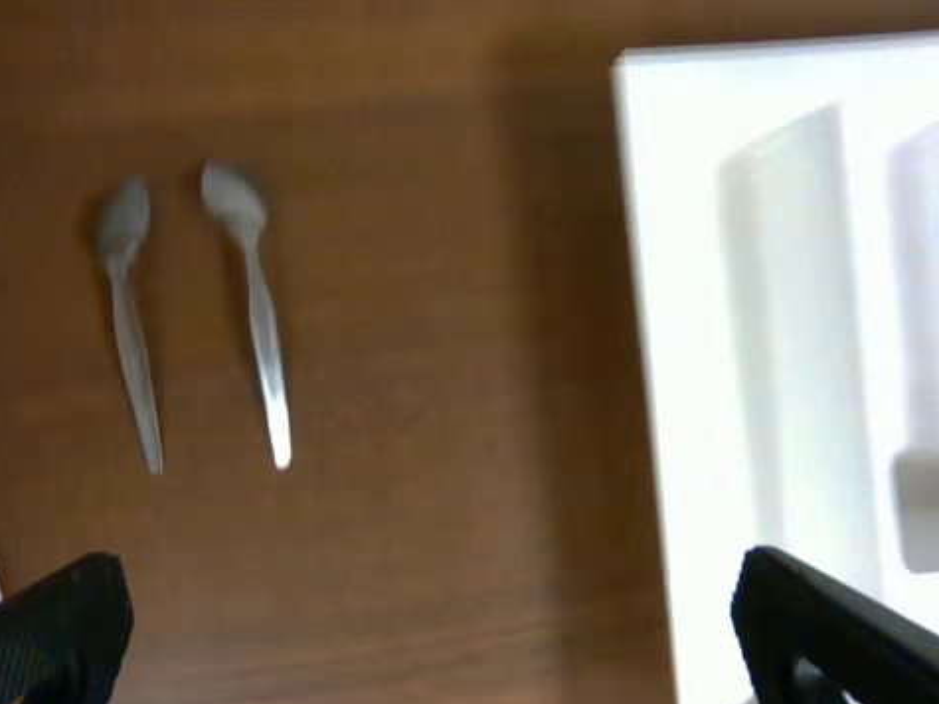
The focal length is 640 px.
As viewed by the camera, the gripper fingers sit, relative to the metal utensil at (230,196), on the right.
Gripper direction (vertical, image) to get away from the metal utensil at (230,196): down.
